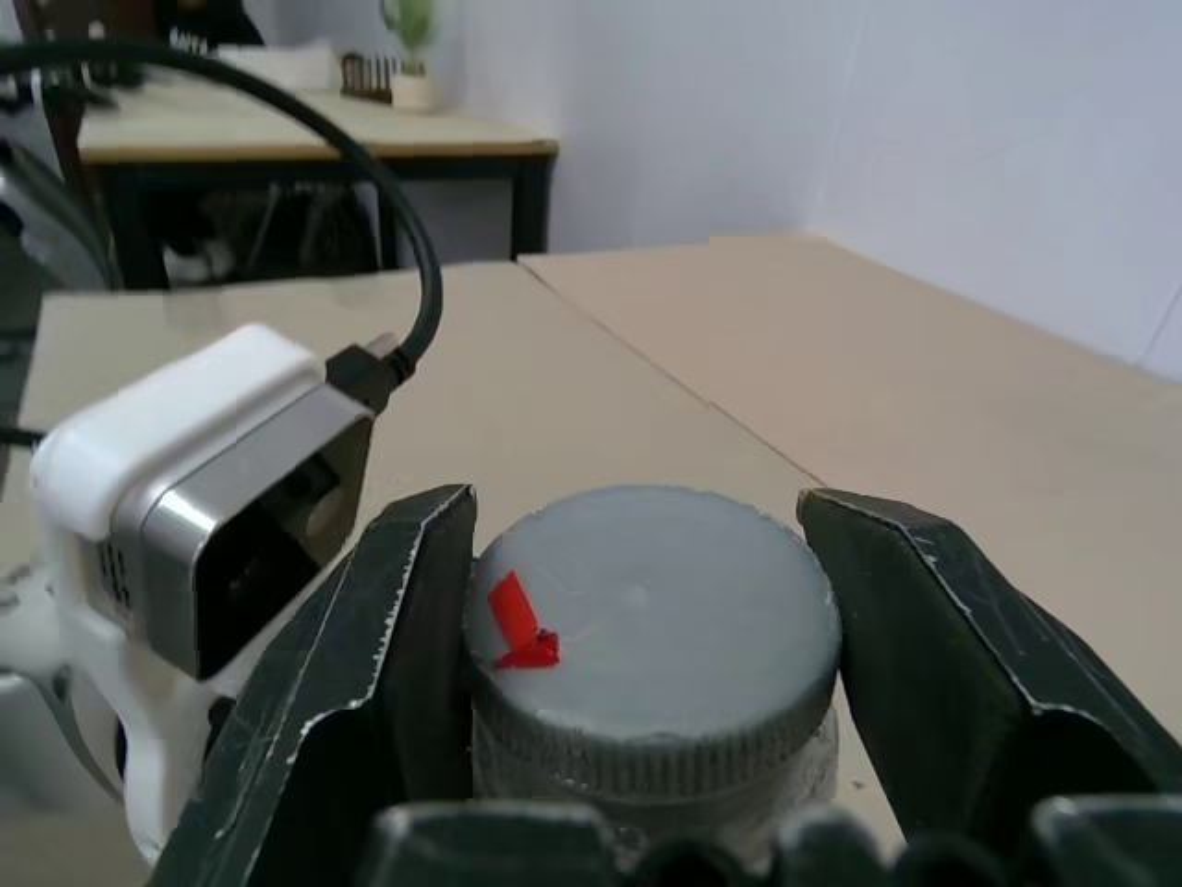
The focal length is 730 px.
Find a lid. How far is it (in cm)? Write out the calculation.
Position in the image: (645, 627)
Edges: (466, 640), (839, 640)
Size in the image = 839 - 466 = 373 px
Real size ≈ 4.1 cm
Distance from the camera = focal length · real size / size in the image = 730 · 4.1 / 373 = 8.0 cm
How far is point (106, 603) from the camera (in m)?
0.11
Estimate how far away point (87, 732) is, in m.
0.16
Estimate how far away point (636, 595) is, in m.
0.09
